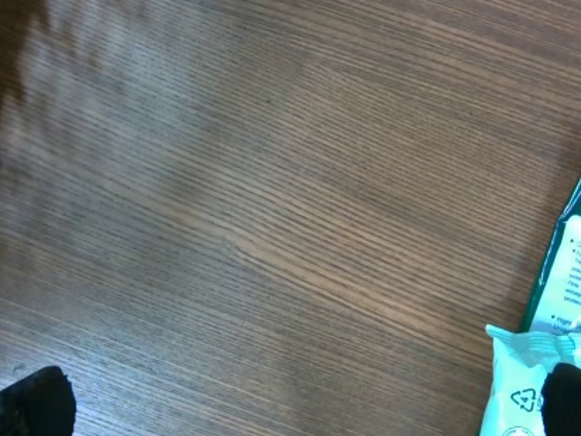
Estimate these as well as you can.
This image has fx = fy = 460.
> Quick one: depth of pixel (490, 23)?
0.207 m
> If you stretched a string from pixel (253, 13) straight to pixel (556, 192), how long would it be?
0.163 m
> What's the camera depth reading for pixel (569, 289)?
0.195 m
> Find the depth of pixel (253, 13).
0.217 m
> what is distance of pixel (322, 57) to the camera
0.214 m
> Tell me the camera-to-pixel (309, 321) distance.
0.214 m
